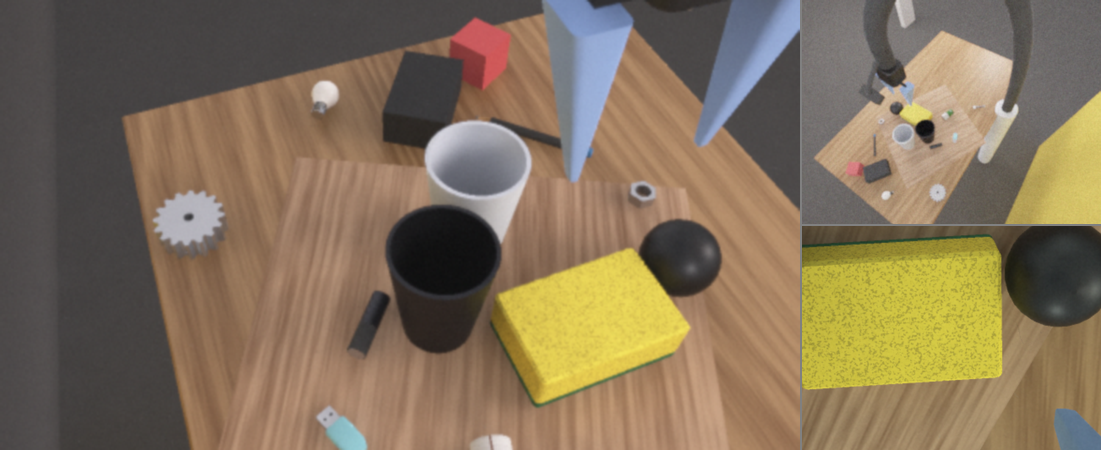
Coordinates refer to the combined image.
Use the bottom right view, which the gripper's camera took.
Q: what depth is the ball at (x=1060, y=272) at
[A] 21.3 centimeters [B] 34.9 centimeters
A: A
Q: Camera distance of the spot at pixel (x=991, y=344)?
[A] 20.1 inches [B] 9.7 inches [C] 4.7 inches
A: B
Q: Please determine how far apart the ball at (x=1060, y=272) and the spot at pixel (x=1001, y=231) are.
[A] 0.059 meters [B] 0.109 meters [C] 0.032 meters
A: A
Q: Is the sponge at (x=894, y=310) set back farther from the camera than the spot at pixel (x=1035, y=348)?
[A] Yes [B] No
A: B
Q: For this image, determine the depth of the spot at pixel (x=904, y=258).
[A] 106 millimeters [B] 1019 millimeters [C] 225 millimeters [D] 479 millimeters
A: C
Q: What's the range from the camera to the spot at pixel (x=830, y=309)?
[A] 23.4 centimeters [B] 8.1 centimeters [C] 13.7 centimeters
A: A
